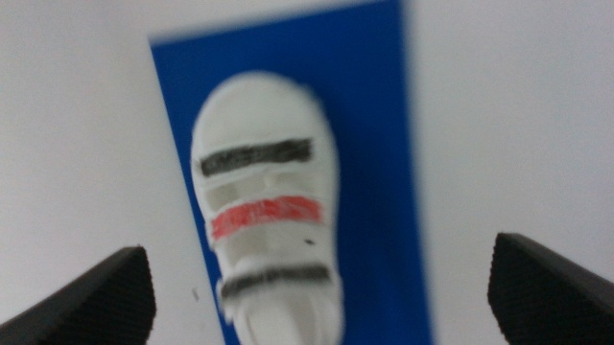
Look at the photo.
> How far left or right of the fingertips is the shoe at pixel x=264, y=192? A rough figure will do.
left: 26 millimetres
> Distance from the jaw tips to the shoe at pixel x=264, y=192 along the approach axis? A rough figure will do.
approx. 76 millimetres
